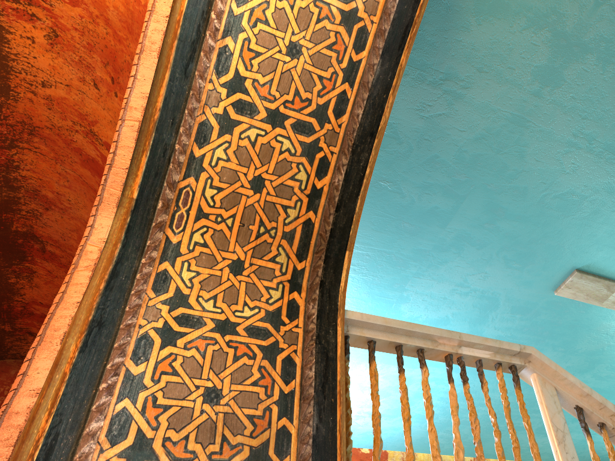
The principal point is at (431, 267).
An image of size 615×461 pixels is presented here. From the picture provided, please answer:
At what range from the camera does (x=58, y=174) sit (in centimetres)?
424

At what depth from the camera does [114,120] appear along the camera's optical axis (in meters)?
3.71

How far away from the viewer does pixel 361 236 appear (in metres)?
4.19

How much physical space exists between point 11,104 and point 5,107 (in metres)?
0.05

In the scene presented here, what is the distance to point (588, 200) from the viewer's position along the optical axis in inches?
167

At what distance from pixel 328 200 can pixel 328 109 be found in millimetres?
481

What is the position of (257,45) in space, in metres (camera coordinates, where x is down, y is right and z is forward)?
(-1.09, -0.87, 2.52)

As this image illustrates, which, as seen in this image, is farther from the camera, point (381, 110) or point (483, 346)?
point (483, 346)

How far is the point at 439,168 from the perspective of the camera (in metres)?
3.81

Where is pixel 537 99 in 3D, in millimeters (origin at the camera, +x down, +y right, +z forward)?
(-1149, 713, 3502)

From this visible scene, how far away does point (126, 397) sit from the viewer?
193 centimetres

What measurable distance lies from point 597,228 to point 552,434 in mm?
2164

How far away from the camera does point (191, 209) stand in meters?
2.50

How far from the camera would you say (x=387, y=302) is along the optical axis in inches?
191

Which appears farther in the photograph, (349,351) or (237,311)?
(349,351)

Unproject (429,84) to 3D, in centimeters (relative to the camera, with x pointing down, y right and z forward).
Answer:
(-118, -3, 332)

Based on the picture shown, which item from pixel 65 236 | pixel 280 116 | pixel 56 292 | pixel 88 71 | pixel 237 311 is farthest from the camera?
pixel 56 292

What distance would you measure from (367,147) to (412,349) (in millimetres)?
1166

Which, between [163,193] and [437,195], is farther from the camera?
[437,195]

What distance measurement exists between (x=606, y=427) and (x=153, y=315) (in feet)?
8.71

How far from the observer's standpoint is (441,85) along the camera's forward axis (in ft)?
10.9

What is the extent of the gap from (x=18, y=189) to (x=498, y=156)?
159 inches

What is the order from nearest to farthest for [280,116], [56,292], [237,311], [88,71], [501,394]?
[237,311]
[280,116]
[501,394]
[88,71]
[56,292]
